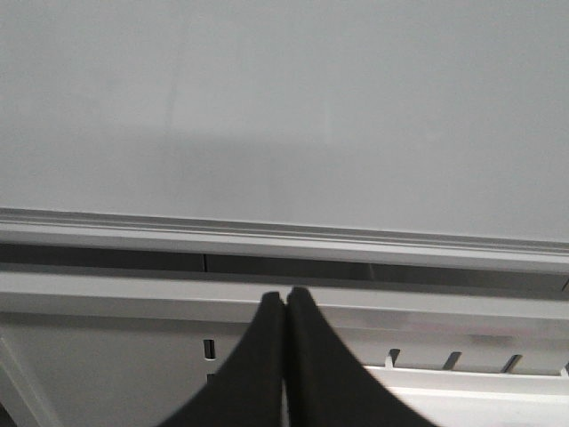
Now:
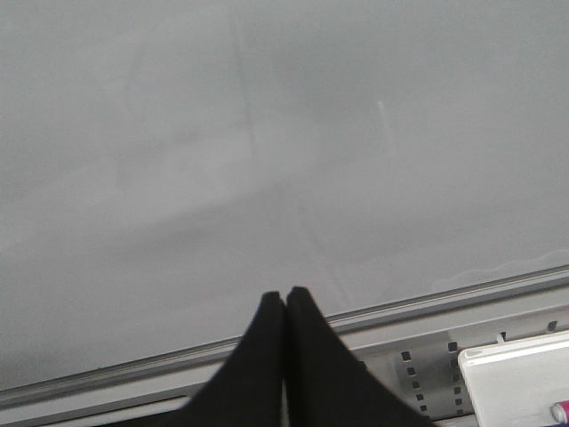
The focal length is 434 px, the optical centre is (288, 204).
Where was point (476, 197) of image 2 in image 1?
[419, 166]
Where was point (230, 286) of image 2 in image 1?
[83, 172]
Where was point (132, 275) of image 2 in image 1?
out of view
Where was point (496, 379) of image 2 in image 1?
hidden
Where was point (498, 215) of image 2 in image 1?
[433, 201]
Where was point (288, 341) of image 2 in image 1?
on the gripper
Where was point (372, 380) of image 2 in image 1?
on the gripper
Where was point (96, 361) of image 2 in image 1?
out of view
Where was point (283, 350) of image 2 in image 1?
on the gripper
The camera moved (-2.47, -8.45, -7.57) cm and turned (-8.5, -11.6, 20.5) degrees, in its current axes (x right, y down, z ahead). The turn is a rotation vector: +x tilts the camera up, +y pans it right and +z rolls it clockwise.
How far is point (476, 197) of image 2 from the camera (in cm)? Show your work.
Same point in image 1: (419, 166)
Lens distortion: small
Corrected for the turn = (419, 166) rotated by (8.5, 11.6, -20.5) degrees = (490, 29)
Parallax in y = 29 - 197 = -168 px
Pixels from centre = 29 - 204 = -175 px
Depth = (focal length · move down - pixels from centre · move ahead) / parallax = (434 · (-8.45) - (-175) · (-7.57)) / (-168) = (-3667.3 - 1324.75) / (-168) = -4992.05 / (-168) = 29.7 cm
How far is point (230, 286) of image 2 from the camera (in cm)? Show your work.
Same point in image 1: (83, 172)
Lens distortion: small
Corrected for the turn = (83, 172) rotated by (8.5, 11.6, -20.5) degrees = (170, 167)
Parallax in y = 167 - 286 = -119 px
Pixels from centre = 167 - 204 = -37 px
Depth = (focal length · move down - pixels from centre · move ahead) / parallax = (434 · (-8.45) - (-37) · (-7.57)) / (-119) = (-3667.3 - 280.09) / (-119) = -3947.39 / (-119) = 33.2 cm
